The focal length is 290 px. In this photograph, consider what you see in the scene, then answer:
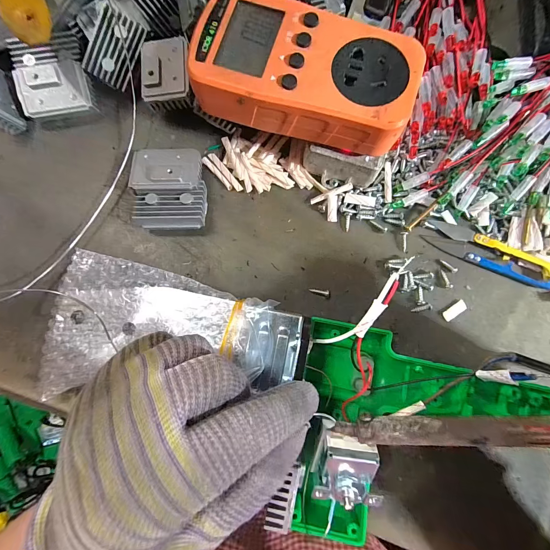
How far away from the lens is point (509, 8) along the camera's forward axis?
0.238 m

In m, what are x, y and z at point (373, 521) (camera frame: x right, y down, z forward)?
(0.063, 0.157, 0.188)

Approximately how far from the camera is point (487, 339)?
8.07 inches

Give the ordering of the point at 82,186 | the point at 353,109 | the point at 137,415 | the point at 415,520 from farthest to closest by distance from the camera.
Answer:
the point at 82,186, the point at 415,520, the point at 353,109, the point at 137,415

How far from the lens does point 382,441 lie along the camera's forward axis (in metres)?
0.139

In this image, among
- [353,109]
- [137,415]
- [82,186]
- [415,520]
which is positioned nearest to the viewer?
[137,415]

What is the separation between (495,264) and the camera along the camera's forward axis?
8.16 inches

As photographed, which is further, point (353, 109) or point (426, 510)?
point (426, 510)

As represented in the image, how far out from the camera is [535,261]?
207 mm

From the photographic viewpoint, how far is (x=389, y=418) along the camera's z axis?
0.142 m

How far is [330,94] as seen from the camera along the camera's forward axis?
153mm

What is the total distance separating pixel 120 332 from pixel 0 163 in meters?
0.159

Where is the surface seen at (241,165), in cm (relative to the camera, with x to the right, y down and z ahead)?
(-2.4, -8.1, 21.2)

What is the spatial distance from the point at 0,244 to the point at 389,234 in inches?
10.79

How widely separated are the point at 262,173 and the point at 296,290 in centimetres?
9.0

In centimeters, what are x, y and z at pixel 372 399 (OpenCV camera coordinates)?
(6.2, 7.8, 18.4)

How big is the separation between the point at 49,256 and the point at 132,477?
0.174m

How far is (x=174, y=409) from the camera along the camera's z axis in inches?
4.21

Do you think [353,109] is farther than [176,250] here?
No

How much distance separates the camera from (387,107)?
151 mm

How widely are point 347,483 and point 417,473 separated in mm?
71

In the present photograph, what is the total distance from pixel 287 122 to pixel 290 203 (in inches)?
2.34

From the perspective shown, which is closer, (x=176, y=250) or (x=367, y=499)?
(x=367, y=499)
